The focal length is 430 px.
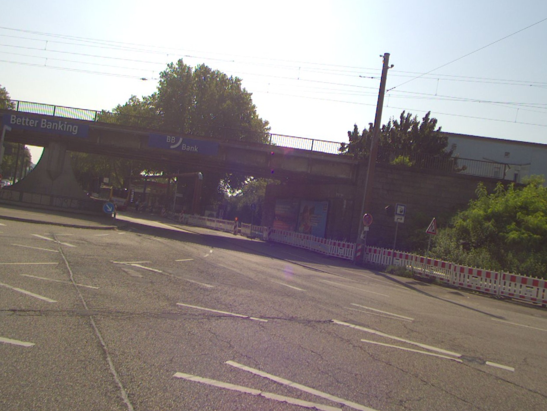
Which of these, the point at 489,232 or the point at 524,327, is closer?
the point at 524,327

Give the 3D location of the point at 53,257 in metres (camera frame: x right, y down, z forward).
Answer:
(-5.24, 1.20, 10.18)

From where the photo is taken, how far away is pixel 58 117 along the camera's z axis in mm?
31823

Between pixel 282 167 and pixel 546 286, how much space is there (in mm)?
17790

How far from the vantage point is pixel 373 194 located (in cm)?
2855

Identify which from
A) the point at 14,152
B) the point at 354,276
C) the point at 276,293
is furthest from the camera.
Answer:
the point at 14,152

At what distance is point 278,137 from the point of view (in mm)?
29351

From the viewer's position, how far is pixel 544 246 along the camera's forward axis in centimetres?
2104

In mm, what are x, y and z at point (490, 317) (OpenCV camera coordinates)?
(6311, 3123, 12464)

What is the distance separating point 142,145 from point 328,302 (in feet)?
81.4

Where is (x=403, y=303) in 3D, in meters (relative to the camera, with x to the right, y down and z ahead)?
(3.74, 2.72, 12.35)

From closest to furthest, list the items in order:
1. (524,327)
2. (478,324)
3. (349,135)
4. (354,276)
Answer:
(478,324), (524,327), (354,276), (349,135)

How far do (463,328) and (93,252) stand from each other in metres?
10.0

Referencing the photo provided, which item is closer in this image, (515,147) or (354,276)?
(354,276)

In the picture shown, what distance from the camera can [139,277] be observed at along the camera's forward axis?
9233 mm

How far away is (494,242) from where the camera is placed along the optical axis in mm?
21870

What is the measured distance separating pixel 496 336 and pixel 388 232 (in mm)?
19411

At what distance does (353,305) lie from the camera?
10.2m

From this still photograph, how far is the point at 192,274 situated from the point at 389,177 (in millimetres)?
20239

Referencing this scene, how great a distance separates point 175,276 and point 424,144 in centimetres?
3943

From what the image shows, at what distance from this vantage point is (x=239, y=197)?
51.0 metres

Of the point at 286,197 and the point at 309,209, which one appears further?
the point at 286,197

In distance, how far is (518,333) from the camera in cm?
1024
